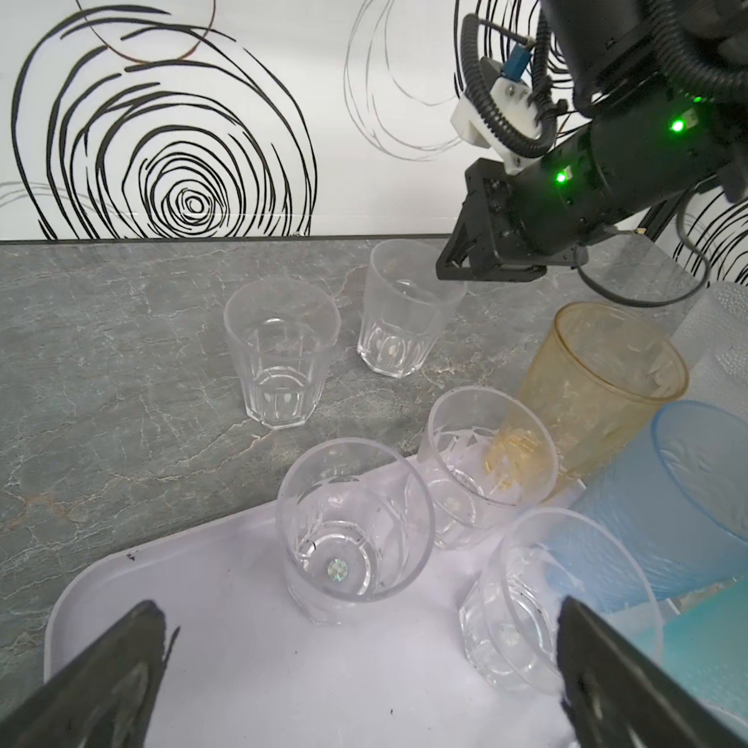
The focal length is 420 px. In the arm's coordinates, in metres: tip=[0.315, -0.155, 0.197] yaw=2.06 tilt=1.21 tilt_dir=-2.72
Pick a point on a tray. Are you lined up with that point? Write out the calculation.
Tray: pixel (268, 679)
Where the gripper would land if it went straight down: (300, 722)
Error right in the picture ≈ -0.021 m
Error up in the picture ≈ 0.019 m
Picture right, in the arm's axes = (cos(yaw), sin(yaw)) = (cos(2.06), sin(2.06)) = (-0.470, 0.883)
Picture up, in the arm's axes = (-sin(yaw), cos(yaw)) = (-0.883, -0.470)
Move = error right * picture right + error up * picture up = -0.021 * (-0.470, 0.883) + 0.019 * (-0.883, -0.470) = (-0.007, -0.027) m
Goal = tip + move = (0.315, -0.155) + (-0.007, -0.027) = (0.308, -0.182) m
Distance to move = sqrt((-0.007)^2 + (-0.027)^2) = 0.028 m
Lined up (within 0.02 m)? 0.028 >= 0.02, so no
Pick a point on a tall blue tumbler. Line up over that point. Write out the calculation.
Tall blue tumbler: pixel (684, 502)
Where the gripper would land if it went straight down: (300, 722)
Error right in the picture ≈ 0.166 m
Error up in the picture ≈ 0.067 m
Picture right, in the arm's axes = (cos(yaw), sin(yaw)) = (cos(2.06), sin(2.06)) = (-0.470, 0.883)
Picture up, in the arm's axes = (-sin(yaw), cos(yaw)) = (-0.883, -0.470)
Move = error right * picture right + error up * picture up = 0.166 * (-0.470, 0.883) + 0.067 * (-0.883, -0.470) = (-0.137, 0.115) m
Goal = tip + move = (0.315, -0.155) + (-0.137, 0.115) = (0.178, -0.040) m
Distance to move = sqrt((-0.137)^2 + 0.115^2) = 0.179 m
Lined up before the move (within 0.02 m)? 0.179 >= 0.02, so no
